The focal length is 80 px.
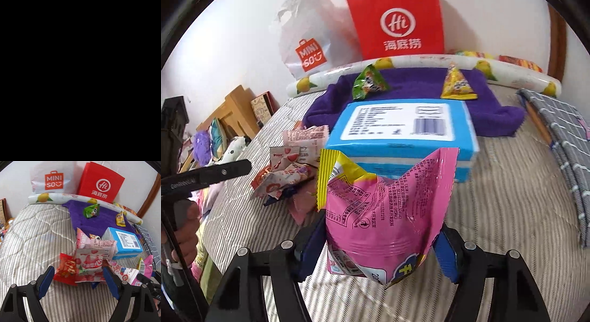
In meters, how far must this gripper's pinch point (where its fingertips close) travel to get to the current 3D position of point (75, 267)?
0.029

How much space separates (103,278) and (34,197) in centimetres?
41.9

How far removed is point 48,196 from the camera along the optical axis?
0.292 metres

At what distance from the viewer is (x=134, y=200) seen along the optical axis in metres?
0.521

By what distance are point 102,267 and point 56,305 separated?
0.419 ft

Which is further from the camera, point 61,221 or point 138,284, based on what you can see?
point 61,221

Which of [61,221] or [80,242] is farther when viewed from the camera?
[61,221]

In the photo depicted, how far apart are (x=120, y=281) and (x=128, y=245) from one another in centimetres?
17.0

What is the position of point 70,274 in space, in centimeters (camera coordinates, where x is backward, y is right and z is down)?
(-14.1, -1.9, 6.6)

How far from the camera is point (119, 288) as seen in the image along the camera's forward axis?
0.061 m

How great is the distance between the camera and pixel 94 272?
0.141 m

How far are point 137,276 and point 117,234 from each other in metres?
0.138

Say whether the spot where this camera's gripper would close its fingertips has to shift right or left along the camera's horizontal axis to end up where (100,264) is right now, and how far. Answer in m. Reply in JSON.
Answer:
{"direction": "right", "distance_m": 0.043}

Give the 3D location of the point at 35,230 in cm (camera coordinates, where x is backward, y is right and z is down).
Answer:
(-21.5, -14.5, -3.7)

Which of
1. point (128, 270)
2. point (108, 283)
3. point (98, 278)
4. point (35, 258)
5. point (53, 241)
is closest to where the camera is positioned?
point (108, 283)

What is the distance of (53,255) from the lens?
7.20 inches

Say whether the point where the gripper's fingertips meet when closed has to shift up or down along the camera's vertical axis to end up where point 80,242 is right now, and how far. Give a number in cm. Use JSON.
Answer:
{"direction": "up", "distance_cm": 4.2}

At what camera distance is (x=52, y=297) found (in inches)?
4.74

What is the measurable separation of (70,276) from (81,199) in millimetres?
348

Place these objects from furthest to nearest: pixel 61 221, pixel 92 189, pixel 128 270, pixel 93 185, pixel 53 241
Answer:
pixel 92 189, pixel 93 185, pixel 61 221, pixel 53 241, pixel 128 270

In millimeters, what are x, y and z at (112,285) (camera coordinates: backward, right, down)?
(-73, 38, 51)

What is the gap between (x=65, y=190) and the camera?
1.035 feet

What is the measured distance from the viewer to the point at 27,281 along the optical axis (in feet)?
0.402

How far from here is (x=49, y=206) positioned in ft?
1.048

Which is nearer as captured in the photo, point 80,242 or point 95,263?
point 95,263

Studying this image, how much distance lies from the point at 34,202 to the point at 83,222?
265 millimetres

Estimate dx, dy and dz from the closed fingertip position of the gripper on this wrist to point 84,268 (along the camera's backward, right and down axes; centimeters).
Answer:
(-1.8, 1.0, 1.0)
